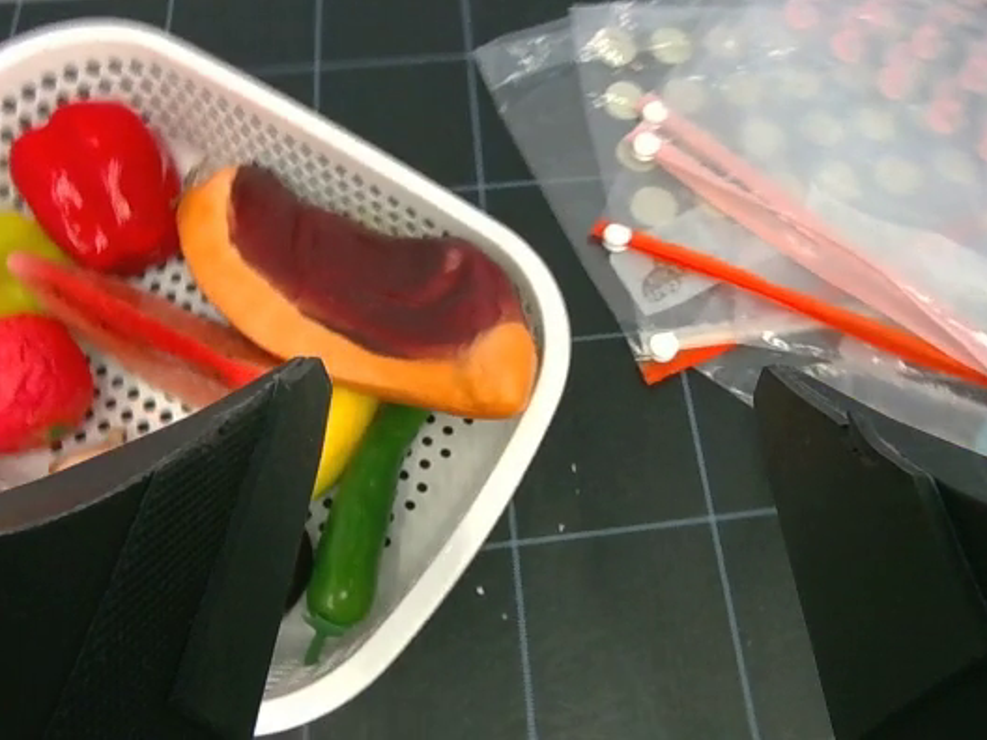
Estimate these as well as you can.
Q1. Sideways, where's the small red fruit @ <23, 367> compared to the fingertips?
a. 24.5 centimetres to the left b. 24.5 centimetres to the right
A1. a. 24.5 centimetres to the left

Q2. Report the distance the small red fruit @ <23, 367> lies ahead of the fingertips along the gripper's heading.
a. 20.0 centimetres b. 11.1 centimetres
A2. b. 11.1 centimetres

